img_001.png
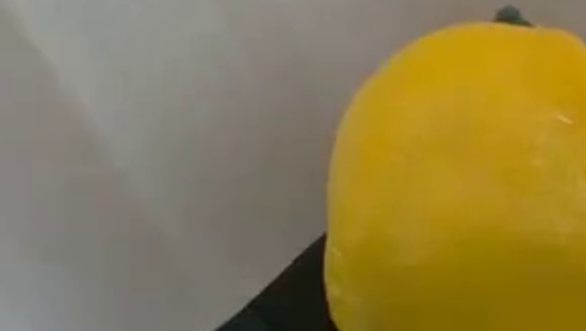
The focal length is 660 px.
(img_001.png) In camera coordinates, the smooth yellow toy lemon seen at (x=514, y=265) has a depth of 6 centimeters.
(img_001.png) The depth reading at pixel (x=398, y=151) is 7 centimeters.
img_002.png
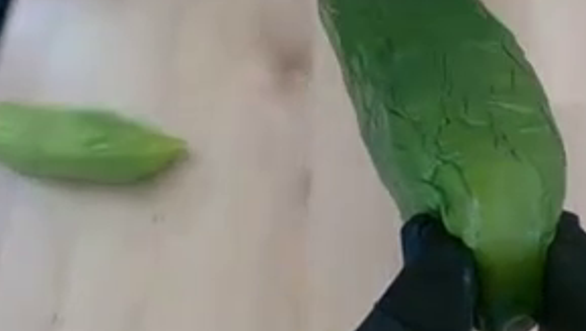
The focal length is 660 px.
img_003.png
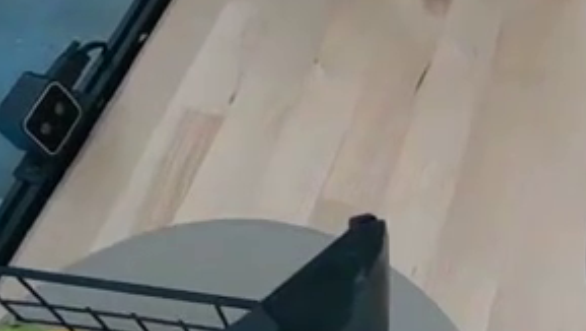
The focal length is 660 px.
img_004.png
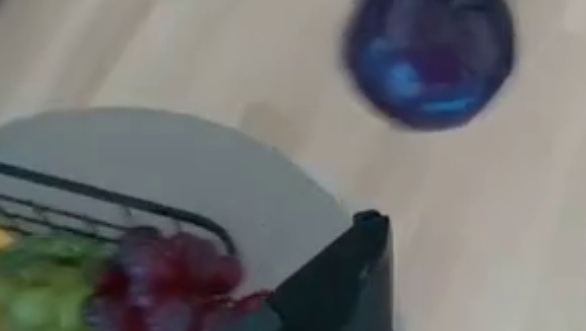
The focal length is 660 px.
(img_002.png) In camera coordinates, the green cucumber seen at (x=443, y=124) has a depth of 11 centimeters.
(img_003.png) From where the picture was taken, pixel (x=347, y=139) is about 51 centimeters away.
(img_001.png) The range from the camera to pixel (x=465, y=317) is 7 centimeters.
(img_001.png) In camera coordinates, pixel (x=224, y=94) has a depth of 11 centimeters.
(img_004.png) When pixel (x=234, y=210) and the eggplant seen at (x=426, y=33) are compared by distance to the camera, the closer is the eggplant seen at (x=426, y=33).
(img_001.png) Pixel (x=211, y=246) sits 11 centimeters from the camera.
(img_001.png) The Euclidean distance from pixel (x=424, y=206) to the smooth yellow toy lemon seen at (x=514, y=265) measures 1 centimeter.
